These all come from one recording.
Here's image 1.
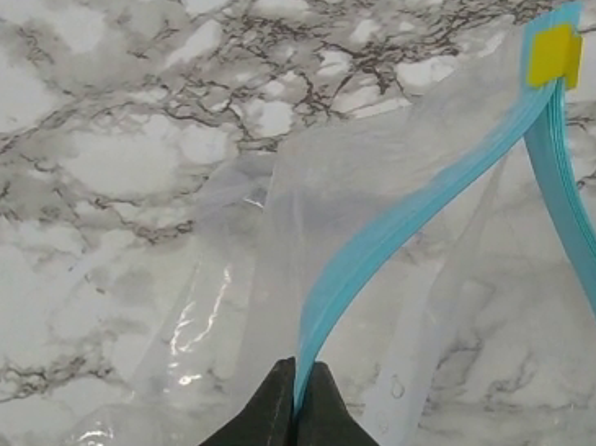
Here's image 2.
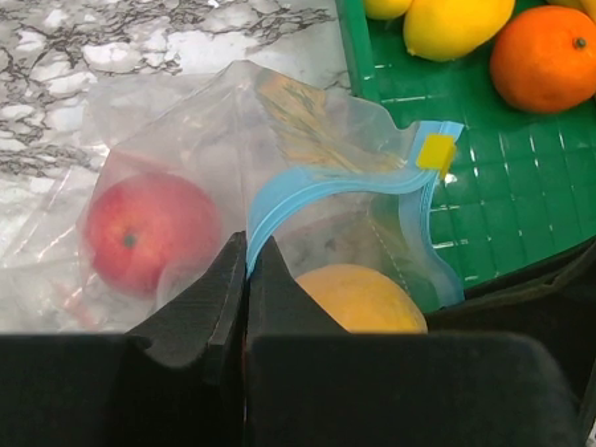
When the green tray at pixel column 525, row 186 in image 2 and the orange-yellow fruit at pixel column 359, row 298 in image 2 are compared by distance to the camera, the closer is the orange-yellow fruit.
